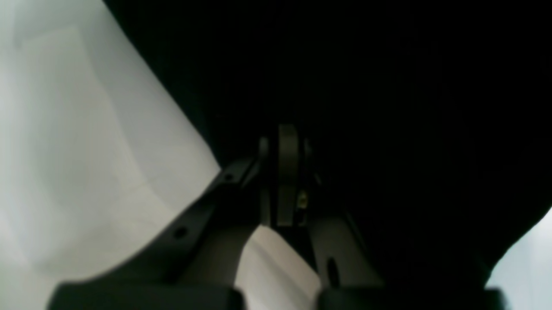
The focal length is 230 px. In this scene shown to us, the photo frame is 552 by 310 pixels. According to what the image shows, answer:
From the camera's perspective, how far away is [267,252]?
0.421ft

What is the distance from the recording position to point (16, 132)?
0.400 feet

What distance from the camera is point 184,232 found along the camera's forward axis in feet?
0.21

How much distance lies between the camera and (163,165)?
13.1cm

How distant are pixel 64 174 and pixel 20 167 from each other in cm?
2.2

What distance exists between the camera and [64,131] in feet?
0.41

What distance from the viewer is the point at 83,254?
0.413 ft

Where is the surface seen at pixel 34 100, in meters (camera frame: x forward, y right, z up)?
(0.124, -0.132, 0.031)

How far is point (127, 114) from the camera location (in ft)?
0.43

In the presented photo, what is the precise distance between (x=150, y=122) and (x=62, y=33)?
0.07m

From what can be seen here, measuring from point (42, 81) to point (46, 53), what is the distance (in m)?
0.01

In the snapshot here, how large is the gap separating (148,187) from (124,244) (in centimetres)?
3.4

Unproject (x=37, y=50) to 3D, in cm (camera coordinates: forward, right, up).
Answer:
(12.3, -13.1, 5.8)

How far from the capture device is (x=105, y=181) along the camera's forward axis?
12.8 cm

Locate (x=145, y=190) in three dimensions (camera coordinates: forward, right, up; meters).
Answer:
(0.130, -0.075, -0.018)

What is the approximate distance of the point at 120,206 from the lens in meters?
0.13

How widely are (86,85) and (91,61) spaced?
14 mm

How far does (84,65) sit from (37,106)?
0.108ft
